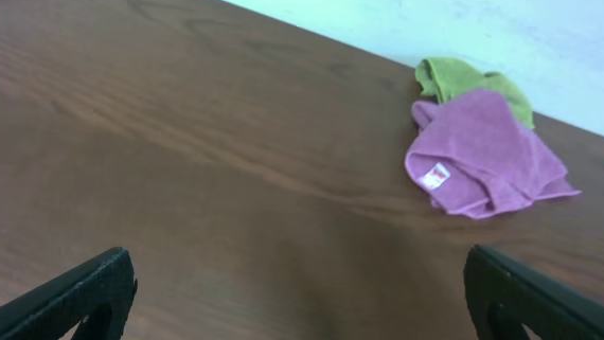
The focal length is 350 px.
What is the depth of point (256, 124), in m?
0.434
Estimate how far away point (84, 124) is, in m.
0.370
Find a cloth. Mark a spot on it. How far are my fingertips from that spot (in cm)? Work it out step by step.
Where the fingertips would meet: at (292, 274), depth ≈ 9.5 cm
Cloth: at (485, 168), depth ≈ 40.6 cm
Ahead = object depth - fingertip depth = 40.6 - 9.5 = 31.1 cm
Right of the fingertips ≈ 22.9 cm
Down from the fingertips ≈ -1.0 cm
Total distance = √(ahead² + right² + down²) = √(31.1² + 22.9² + (-1.0)²) = 38.6 cm
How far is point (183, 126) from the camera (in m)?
0.402
